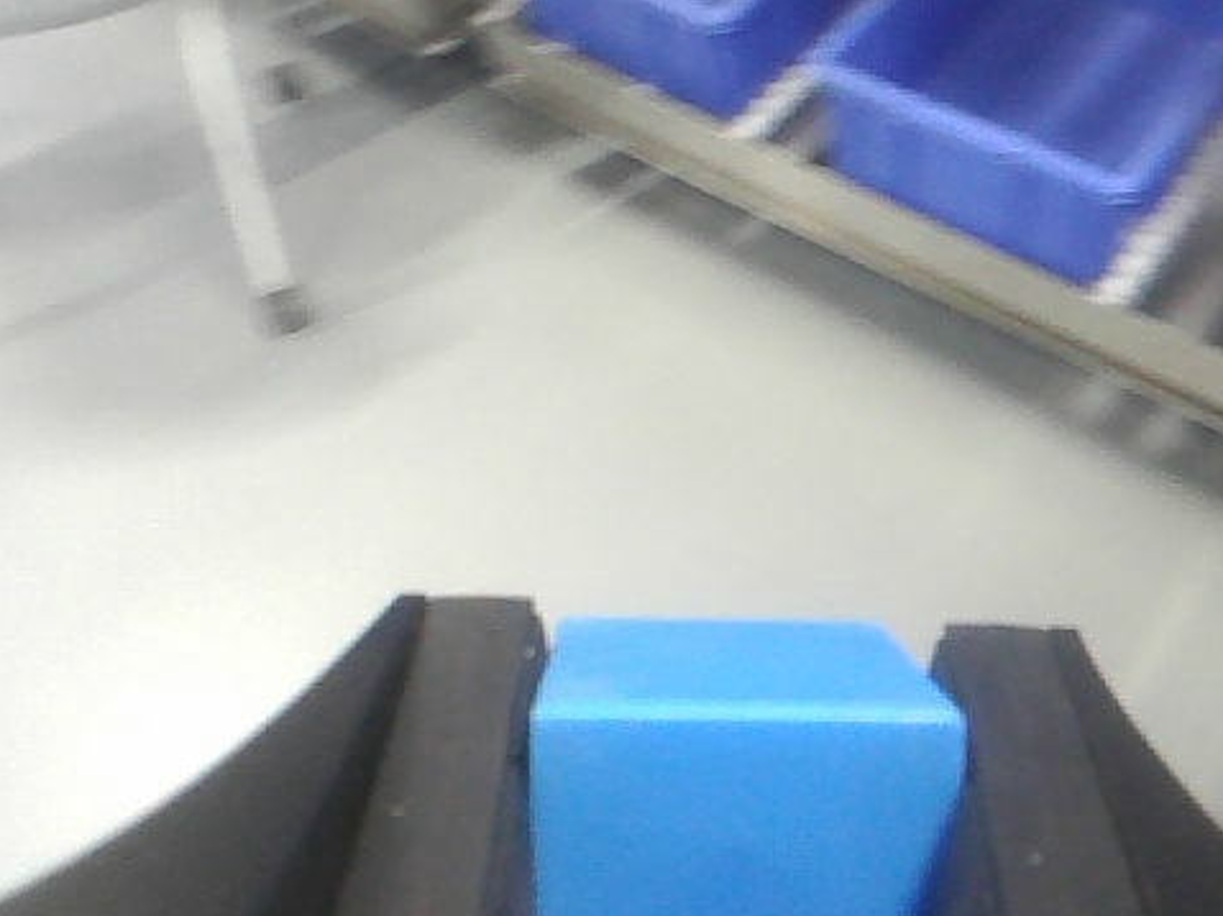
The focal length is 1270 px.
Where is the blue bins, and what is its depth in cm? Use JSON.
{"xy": [1040, 29], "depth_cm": 155.0}
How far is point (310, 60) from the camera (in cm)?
185.3
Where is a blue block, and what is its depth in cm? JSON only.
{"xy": [748, 876], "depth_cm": 10.8}
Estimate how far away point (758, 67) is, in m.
1.457
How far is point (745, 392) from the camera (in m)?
1.431
